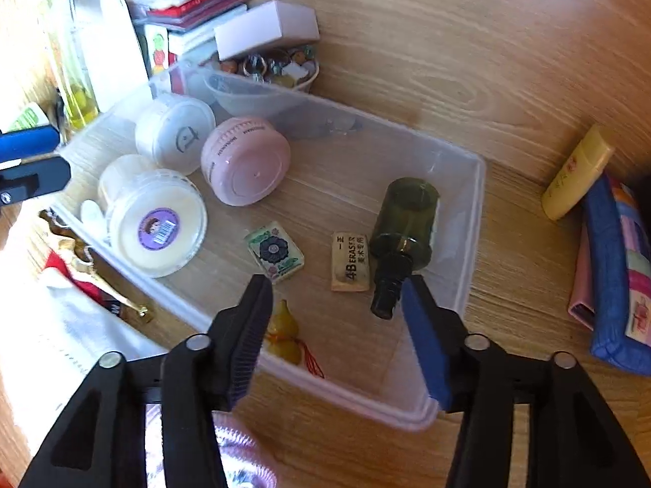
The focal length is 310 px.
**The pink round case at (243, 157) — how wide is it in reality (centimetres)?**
5.6 centimetres

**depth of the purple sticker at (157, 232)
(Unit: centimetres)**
16.3 centimetres

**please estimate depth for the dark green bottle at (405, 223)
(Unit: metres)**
0.188 metres

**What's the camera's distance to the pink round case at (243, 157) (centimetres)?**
18.5 centimetres

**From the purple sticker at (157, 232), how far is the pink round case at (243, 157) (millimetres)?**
71 millimetres

